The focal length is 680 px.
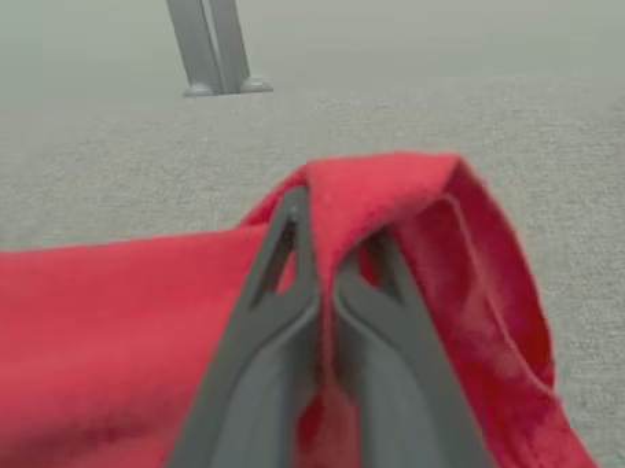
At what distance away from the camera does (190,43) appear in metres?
0.763

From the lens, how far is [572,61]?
2.371 ft

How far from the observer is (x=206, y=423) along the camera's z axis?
0.069 m

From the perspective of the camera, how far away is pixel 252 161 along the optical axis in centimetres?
38.6

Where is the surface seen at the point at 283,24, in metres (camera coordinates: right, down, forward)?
(-0.031, -0.234, 0.734)

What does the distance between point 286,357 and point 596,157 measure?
0.315 meters

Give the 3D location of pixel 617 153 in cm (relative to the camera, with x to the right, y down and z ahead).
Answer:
(15.8, -4.2, 35.0)

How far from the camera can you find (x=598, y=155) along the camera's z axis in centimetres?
35.0

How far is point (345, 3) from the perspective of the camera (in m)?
0.711

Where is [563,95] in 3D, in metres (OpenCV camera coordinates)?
(0.154, -0.085, 0.410)

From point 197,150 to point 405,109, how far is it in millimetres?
132

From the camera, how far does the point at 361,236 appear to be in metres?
0.093

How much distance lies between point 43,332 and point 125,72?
687mm

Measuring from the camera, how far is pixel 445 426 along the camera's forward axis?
0.220 feet

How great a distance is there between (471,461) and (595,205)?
11.09 inches

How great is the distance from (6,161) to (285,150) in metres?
0.183

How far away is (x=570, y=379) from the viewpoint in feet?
0.810

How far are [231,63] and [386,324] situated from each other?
2.408 feet
